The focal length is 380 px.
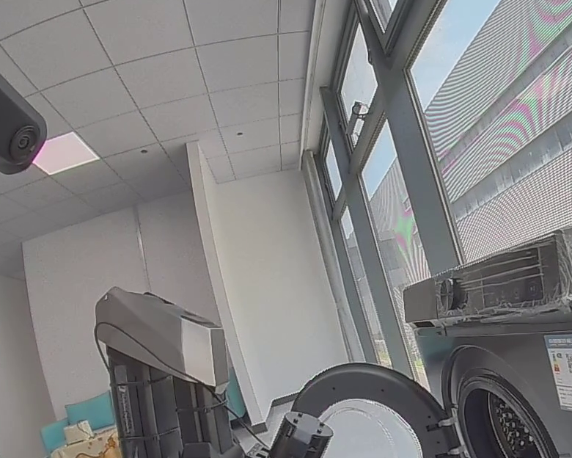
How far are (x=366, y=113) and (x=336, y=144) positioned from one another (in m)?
0.951

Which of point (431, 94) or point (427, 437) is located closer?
point (427, 437)

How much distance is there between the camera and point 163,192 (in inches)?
223.06

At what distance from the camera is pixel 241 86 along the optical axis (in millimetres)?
3821

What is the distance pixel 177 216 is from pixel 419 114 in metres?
4.235

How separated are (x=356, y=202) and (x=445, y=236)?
1892 mm

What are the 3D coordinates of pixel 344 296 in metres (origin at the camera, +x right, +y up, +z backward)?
(0.713, -0.844, -4.801)

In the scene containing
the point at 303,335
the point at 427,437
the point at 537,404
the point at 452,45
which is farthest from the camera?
the point at 303,335

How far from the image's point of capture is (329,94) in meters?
3.962

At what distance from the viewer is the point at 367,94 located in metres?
2.877

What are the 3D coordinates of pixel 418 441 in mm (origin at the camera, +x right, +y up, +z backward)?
(282, -501, -770)

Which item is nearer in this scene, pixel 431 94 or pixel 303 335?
pixel 431 94

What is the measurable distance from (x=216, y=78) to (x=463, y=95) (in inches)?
102.56

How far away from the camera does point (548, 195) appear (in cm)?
104.6

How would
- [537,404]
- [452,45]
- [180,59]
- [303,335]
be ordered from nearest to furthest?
[537,404] < [452,45] < [180,59] < [303,335]

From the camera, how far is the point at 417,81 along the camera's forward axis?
6.652 ft

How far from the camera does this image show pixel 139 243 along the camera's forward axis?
5.488m

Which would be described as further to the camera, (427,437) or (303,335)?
(303,335)

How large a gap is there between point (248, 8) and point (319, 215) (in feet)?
9.494

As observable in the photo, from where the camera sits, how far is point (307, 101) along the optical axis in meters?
4.217

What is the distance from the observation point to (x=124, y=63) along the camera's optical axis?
122.38 inches

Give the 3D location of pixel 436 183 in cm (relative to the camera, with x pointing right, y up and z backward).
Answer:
(74.8, 25.4, -186.0)

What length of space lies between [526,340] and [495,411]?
395 mm
